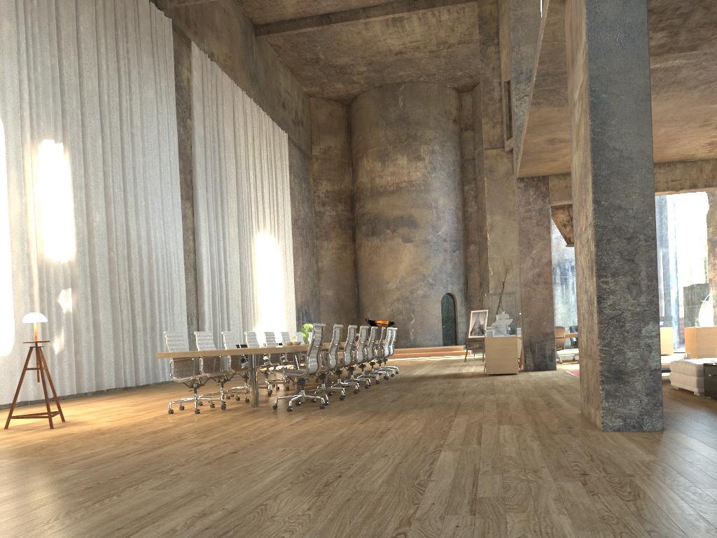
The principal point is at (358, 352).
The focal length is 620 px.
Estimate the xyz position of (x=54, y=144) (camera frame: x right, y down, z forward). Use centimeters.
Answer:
(-520, -355, 1053)

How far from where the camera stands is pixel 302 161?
25.7 metres

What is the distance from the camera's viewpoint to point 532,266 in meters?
12.2

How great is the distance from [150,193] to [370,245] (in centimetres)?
1441

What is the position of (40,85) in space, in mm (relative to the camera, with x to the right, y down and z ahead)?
(-5293, -4439, 10258)

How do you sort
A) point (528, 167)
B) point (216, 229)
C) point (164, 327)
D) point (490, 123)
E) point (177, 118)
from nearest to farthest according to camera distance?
point (528, 167) → point (164, 327) → point (177, 118) → point (216, 229) → point (490, 123)

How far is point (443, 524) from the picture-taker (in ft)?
8.62

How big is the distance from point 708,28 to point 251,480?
5.19m

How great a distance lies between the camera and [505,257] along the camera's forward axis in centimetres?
1907

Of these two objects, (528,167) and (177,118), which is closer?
(528,167)

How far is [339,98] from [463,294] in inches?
407

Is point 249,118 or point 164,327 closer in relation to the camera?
point 164,327

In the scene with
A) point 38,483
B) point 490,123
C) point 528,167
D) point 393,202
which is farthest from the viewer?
point 393,202

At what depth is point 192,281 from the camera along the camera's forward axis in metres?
15.7

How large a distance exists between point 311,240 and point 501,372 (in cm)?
1656

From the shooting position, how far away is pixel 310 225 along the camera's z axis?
26427mm

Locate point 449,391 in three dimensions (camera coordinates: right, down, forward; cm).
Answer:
(129, 56, 871)

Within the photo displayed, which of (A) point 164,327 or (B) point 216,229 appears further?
(B) point 216,229

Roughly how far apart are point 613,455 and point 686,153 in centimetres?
938

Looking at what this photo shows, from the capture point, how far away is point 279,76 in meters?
23.2

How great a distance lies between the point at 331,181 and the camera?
2751 cm

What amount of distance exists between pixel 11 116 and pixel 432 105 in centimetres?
1986

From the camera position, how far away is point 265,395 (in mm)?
9641
